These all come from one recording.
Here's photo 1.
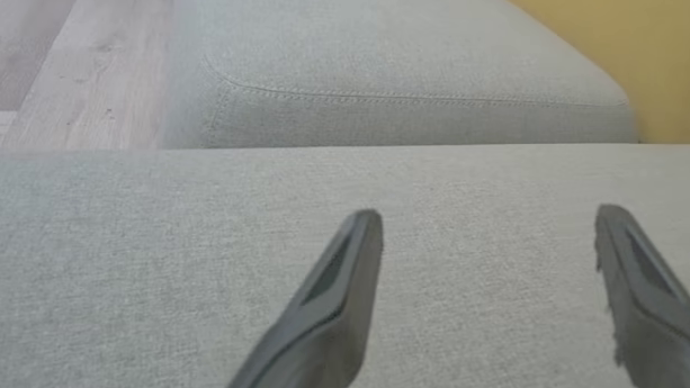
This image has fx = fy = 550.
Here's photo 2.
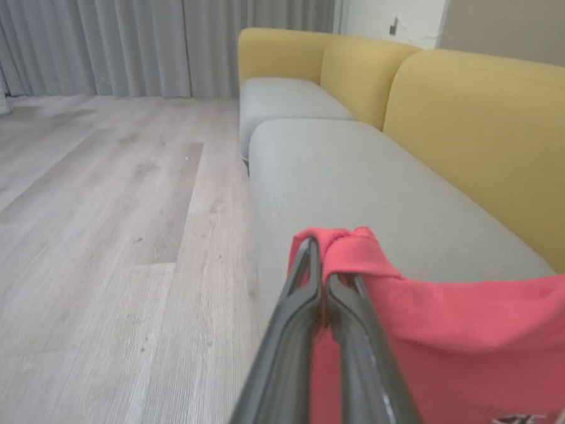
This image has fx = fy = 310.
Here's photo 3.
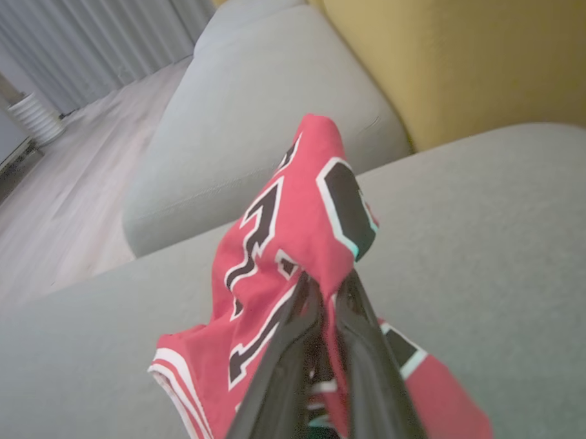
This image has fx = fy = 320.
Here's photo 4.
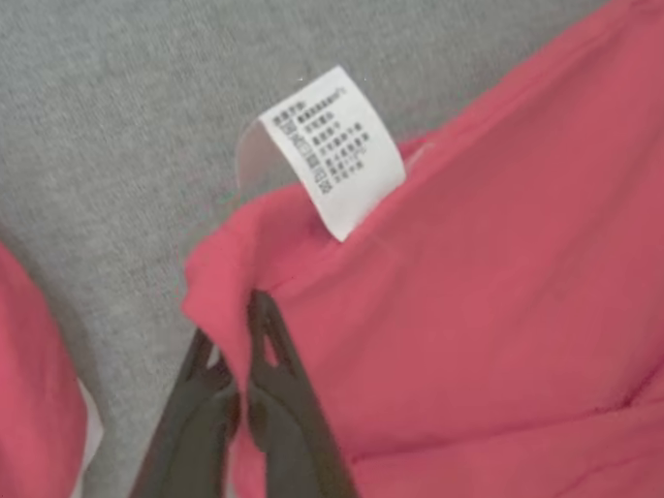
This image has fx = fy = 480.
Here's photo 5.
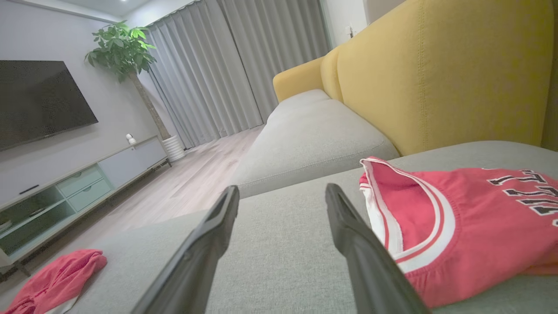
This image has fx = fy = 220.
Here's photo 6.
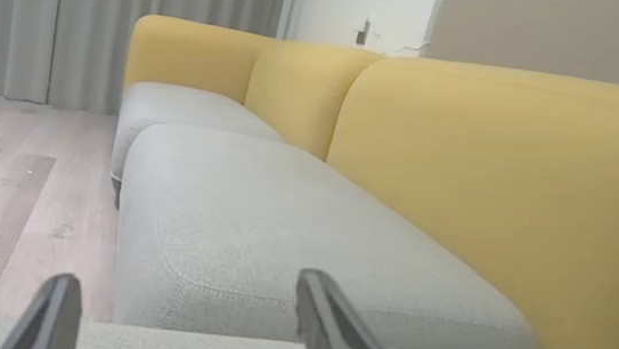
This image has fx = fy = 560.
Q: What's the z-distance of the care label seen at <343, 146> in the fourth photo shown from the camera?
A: Looks like 11.0 centimetres.
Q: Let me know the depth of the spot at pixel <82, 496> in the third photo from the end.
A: That's 13.5 centimetres.
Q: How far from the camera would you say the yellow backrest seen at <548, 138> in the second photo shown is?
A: The yellow backrest seen at <548, 138> in the second photo shown sits about 60.1 centimetres away.
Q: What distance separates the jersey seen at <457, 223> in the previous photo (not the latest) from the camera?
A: Maybe 20.4 centimetres.
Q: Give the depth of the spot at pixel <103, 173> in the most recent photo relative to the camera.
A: About 226.0 centimetres from the camera.
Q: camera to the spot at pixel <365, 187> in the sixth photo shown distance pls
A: Around 153.4 centimetres.
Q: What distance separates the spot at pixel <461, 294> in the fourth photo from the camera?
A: The depth is 16.7 centimetres.
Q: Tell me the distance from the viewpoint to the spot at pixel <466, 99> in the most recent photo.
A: Somewhere near 124.1 centimetres.
